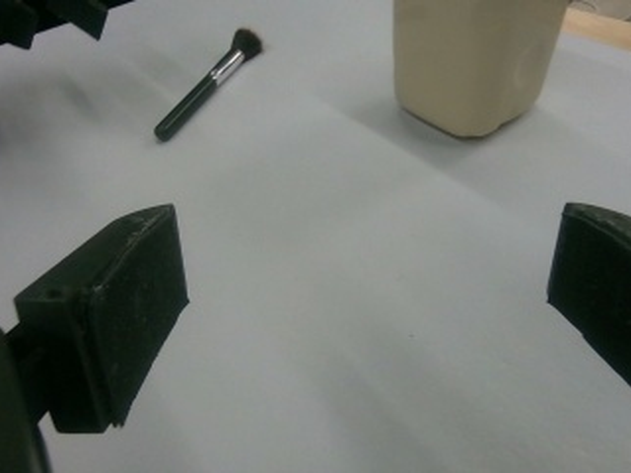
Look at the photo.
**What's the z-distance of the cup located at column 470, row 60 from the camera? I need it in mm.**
Close to 233 millimetres.

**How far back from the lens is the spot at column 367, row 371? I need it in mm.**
Looks like 181 millimetres.

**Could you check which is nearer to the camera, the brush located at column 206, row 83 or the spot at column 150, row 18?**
the brush located at column 206, row 83

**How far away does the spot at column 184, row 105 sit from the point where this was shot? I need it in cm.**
Looks like 33.1 centimetres.

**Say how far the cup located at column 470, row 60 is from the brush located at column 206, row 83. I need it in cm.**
Somewhere around 21.1 centimetres.

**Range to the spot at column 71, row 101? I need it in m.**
About 0.381 metres.

